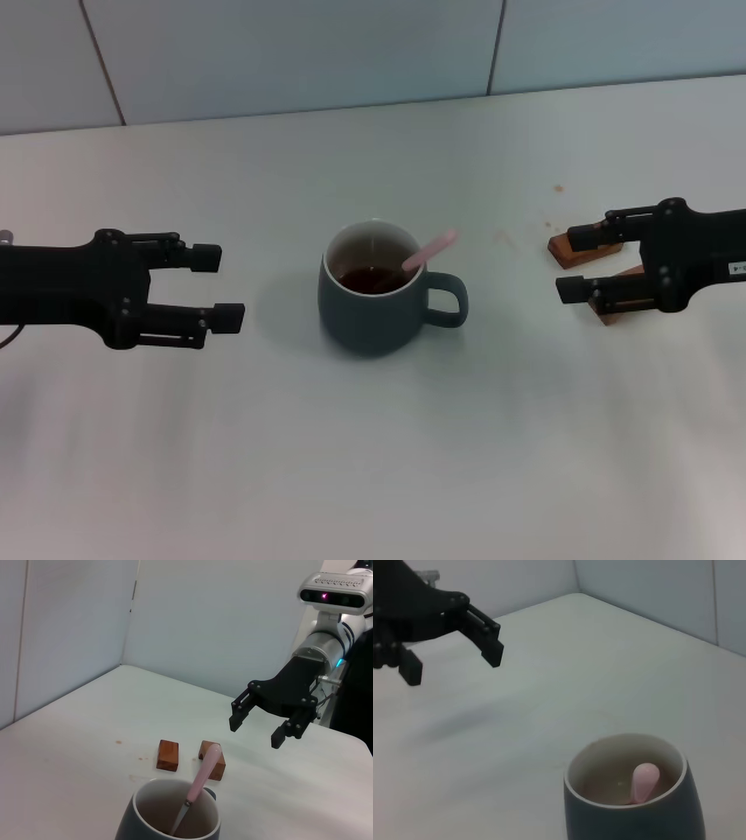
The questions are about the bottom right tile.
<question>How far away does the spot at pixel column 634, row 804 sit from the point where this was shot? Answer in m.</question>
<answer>It's about 0.289m away.</answer>
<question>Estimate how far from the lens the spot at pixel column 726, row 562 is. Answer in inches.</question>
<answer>Approximately 21.8in.</answer>
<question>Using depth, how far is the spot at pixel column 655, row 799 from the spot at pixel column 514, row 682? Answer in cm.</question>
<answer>approx 39.7cm</answer>
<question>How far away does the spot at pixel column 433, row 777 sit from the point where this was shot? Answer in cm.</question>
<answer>About 50.8cm.</answer>
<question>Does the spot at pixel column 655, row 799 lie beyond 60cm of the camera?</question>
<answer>No</answer>
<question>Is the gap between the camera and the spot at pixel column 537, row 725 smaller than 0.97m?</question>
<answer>Yes</answer>
